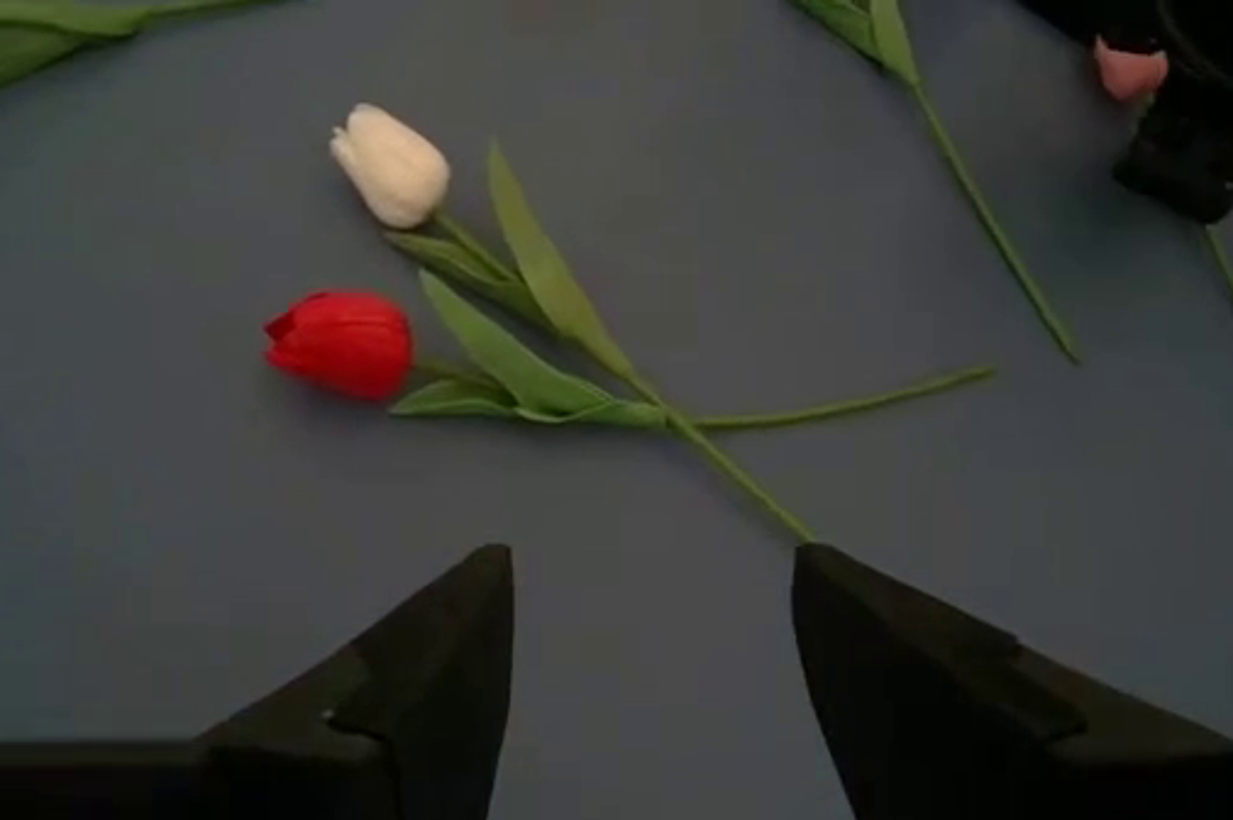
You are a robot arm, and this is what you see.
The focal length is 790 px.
> Give me the width of the red tulip, please.
4.5 centimeters
> What is the depth value of the red tulip?
25.3 centimeters
